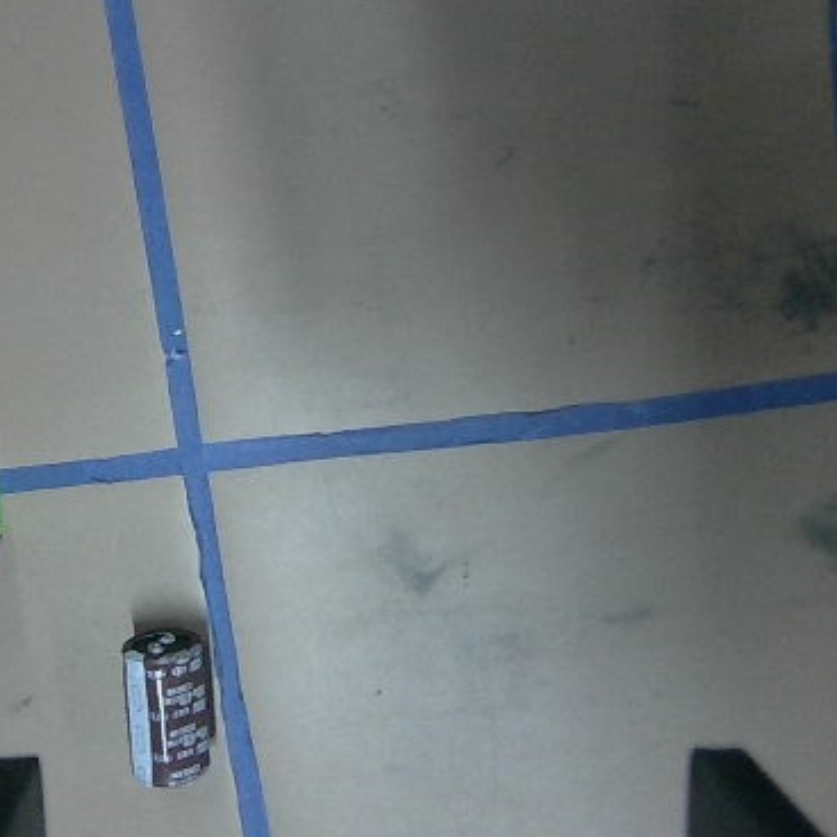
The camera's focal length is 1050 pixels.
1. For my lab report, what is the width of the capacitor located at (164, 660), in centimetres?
That'd be about 3.1 centimetres.
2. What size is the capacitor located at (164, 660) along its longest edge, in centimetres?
Around 5.6 centimetres long.
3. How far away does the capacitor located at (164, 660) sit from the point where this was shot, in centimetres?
Roughly 38.2 centimetres.
